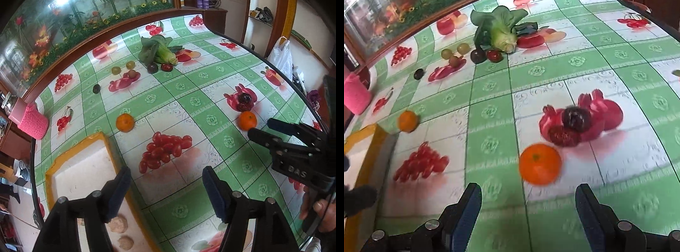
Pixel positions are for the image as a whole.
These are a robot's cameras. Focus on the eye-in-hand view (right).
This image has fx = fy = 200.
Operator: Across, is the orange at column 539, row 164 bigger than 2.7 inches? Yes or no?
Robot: No
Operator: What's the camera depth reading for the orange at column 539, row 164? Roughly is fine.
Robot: Around 6 inches
